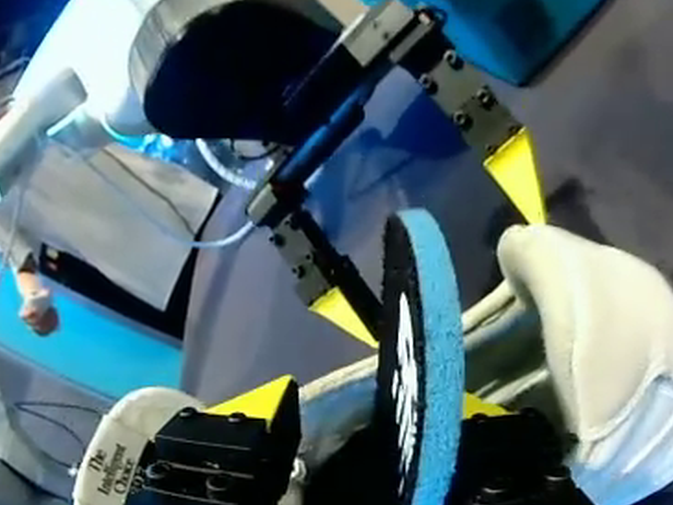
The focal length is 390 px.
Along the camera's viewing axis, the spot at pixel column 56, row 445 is 142.2 cm out.
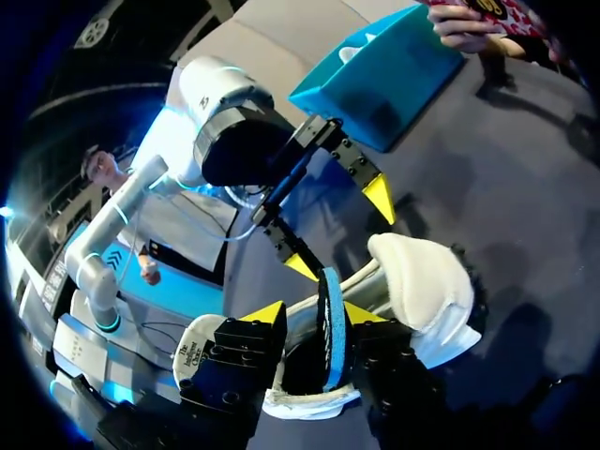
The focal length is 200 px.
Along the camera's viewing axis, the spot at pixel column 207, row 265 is 90.4 cm out.
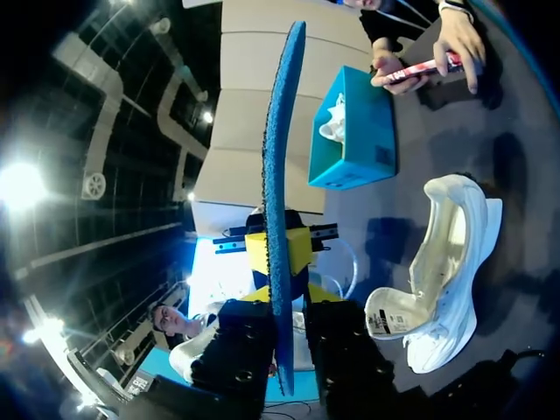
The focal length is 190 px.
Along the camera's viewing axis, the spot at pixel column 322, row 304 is 8.3 cm out.
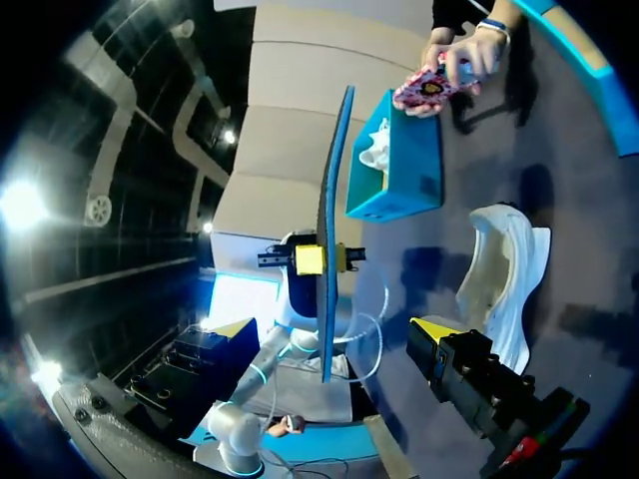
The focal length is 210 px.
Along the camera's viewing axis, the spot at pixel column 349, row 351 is 93.9 cm out.
